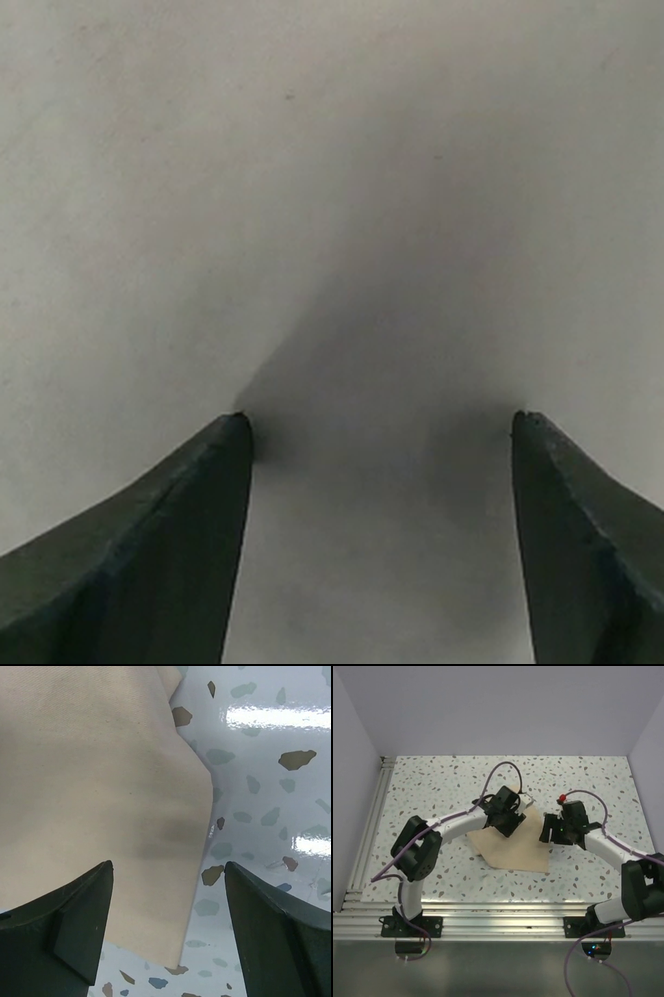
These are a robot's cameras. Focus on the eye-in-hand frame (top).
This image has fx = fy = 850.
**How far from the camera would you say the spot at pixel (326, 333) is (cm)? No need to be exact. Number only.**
17

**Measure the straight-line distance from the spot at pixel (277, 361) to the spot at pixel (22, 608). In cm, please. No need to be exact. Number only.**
10

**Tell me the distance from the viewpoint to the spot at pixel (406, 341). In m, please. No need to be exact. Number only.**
0.17

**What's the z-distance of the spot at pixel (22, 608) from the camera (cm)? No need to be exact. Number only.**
7

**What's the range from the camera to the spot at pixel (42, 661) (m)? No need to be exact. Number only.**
0.07

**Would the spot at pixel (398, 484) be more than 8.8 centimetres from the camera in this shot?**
yes

